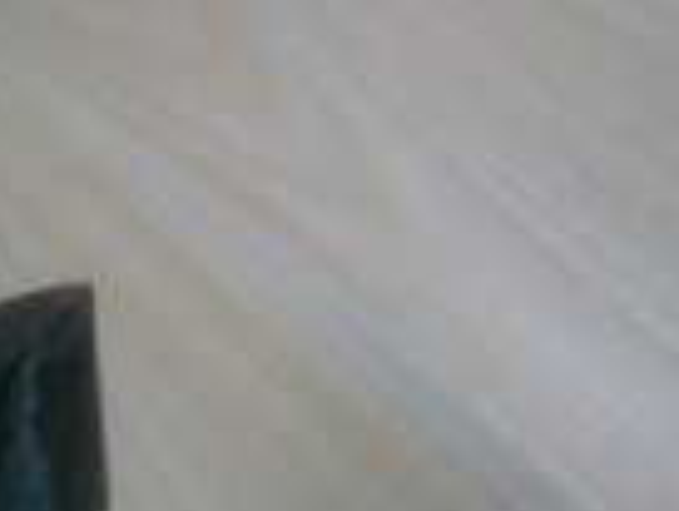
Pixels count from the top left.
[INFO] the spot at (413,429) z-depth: 0.14 metres.
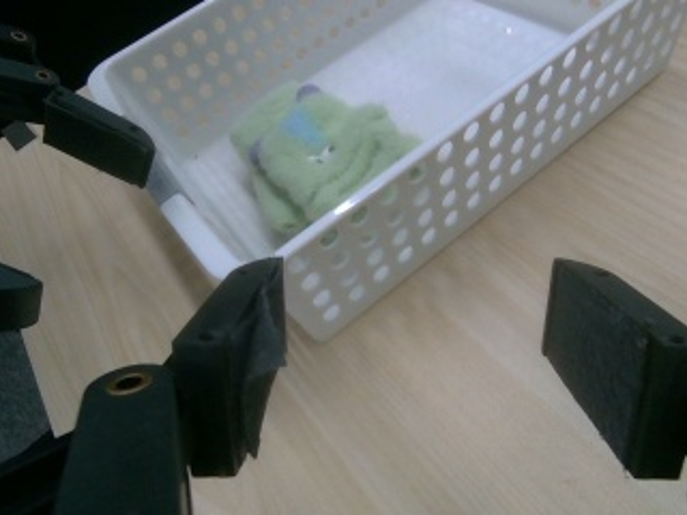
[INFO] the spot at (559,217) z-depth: 0.23 metres.
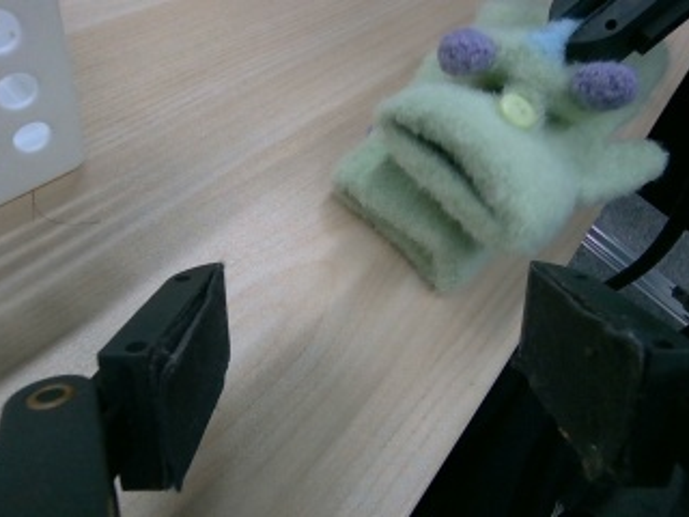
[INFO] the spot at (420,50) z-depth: 0.23 metres.
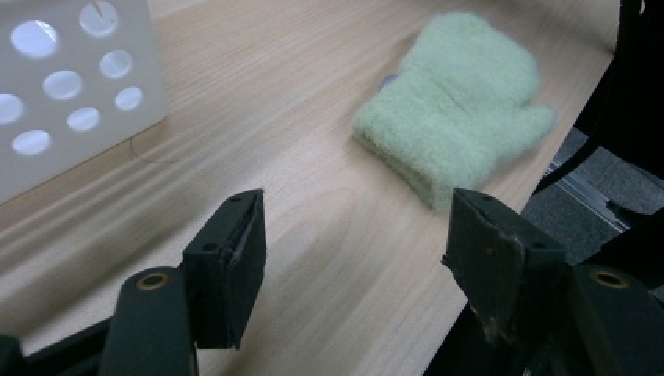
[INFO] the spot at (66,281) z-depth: 0.10 metres.
